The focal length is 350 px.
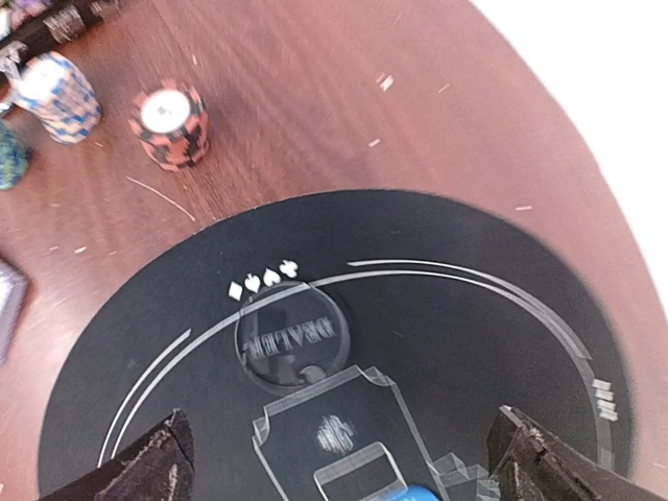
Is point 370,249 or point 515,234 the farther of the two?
point 515,234

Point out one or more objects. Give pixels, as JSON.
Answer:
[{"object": "clear dealer disc", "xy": [290, 337]}]

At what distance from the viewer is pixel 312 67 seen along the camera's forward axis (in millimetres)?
236

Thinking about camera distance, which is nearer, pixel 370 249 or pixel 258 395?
pixel 258 395

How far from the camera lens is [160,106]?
0.165 m

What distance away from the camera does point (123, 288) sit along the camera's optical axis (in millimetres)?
177

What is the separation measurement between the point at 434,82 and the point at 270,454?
285 mm

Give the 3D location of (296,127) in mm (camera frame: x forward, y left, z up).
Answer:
(222, 28, 79)

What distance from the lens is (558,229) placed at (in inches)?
9.82

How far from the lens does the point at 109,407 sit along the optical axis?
0.525ft

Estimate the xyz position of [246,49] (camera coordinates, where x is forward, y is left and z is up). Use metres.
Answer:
(0.229, 0.069, 0.147)

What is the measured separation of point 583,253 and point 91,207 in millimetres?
370

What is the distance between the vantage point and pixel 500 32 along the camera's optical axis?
0.970 feet

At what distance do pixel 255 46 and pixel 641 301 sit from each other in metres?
0.416

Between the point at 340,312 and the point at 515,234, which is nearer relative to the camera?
the point at 340,312

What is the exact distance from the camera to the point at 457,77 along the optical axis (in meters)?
0.262

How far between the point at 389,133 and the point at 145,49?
198 mm

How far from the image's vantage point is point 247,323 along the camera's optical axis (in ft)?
0.612
